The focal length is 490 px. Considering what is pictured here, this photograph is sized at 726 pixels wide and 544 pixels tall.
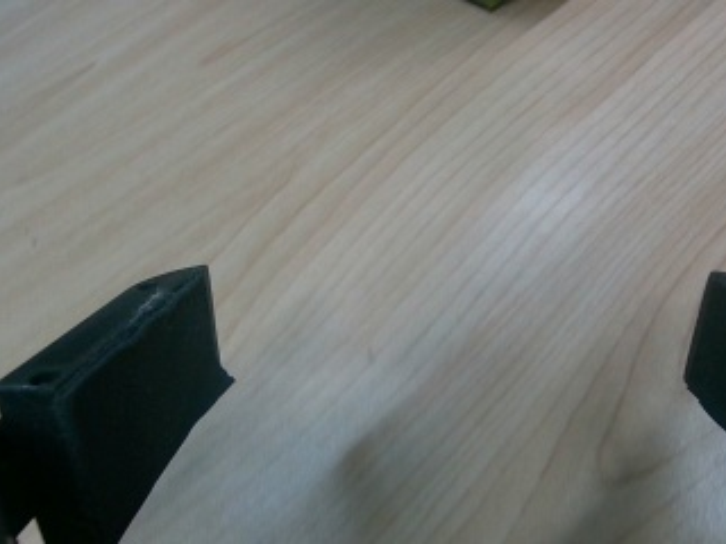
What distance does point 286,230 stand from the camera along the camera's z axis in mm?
161

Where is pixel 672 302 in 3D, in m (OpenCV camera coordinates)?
(0.078, 0.008, 0.116)

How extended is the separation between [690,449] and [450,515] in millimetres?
54

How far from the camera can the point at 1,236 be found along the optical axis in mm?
196

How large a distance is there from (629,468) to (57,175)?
0.224 meters

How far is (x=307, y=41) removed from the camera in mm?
214

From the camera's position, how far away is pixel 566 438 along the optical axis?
4.25 inches

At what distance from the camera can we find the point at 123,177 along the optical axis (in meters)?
0.196

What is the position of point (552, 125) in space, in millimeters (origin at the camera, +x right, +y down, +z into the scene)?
(62, -48, 155)

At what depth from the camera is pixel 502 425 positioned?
4.46 inches

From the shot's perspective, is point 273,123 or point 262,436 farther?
point 273,123

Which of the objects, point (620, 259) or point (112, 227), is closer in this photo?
point (620, 259)

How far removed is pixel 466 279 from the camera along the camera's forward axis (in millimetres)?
135

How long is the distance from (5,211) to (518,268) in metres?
0.197

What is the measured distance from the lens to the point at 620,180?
0.138m

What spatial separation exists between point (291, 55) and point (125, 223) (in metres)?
0.097

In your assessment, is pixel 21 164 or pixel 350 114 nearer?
pixel 350 114

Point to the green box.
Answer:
[493, 1]
